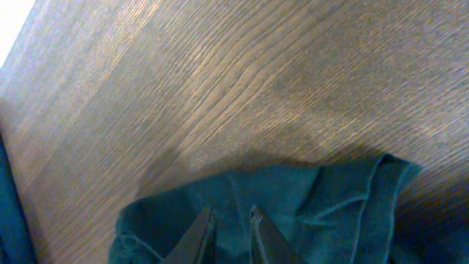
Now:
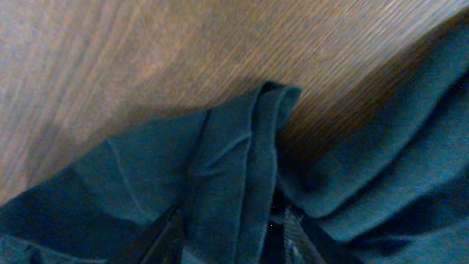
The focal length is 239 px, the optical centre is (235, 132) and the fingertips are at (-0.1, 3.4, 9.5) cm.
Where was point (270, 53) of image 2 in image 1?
[389, 128]
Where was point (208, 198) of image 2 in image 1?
[316, 248]
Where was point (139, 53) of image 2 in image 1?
[266, 109]
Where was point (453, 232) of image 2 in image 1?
out of view
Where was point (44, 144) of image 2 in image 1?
[162, 165]
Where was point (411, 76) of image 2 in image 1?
out of view
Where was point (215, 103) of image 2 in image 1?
[326, 162]
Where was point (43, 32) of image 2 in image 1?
[191, 79]
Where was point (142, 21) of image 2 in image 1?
[274, 85]
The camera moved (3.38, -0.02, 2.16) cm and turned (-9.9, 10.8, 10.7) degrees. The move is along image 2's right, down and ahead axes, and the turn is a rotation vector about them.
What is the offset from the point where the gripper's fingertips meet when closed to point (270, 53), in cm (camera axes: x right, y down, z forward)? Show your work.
Same point in image 1: (389, 128)
Lens distortion: small
With the camera's turn undone = (389, 128) rotated by (9.9, -10.8, -10.7) degrees = (328, 66)
Disparity in x = 328 − 270 = 58 px
Pixels from centre = 328 − 235 = 93 px
Depth = (focal length × move right − pixels from centre × move ahead) / disparity = (239 × 3.38 − 93 × 2.16) / 58 = (807.82 − 200.88) / 58 = 606.94 / 58 = 10.5 cm
Right of the camera = (x − centre x) × depth / focal length = (270 − 235) × 10.5 / 239 = 1.5 cm
Down from the camera = (y − centre y) × depth / focal length = (53 − 132) × 10.5 / 239 = -3.5 cm
From the fingertips = (right, down, depth) − fingertips = (1.5, -3.5, 10.5) − (-0.1, 3.4, 9.5) = (1.6, -6.9, 1.0) cm
Would closing now pinch that exact spot? no
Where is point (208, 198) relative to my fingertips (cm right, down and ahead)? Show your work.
Same point in image 1: (316, 248)
Lens distortion: small
With the camera's turn undone = (316, 248) rotated by (9.9, -10.8, -10.7) degrees = (279, 185)
Disparity in x = 279 − 208 = 71 px
Pixels from centre = 279 − 235 = 44 px
Depth = (focal length × move right − pixels from centre × move ahead) / disparity = (239 × 3.38 − 44 × 2.16) / 71 = (807.82 − 95.04) / 71 = 712.78 / 71 = 10.0 cm
Right of the camera = (x − centre x) × depth / focal length = (208 − 235) × 10.0 / 239 = -1.1 cm
Down from the camera = (y − centre y) × depth / focal length = (198 − 132) × 10.0 / 239 = 2.8 cm
From the fingertips = (right, down, depth) − fingertips = (-1.1, 2.8, 10.0) − (-0.1, 3.4, 9.5) = (-1.0, -0.6, 0.5) cm
Would closing now pinch that exact spot? maybe
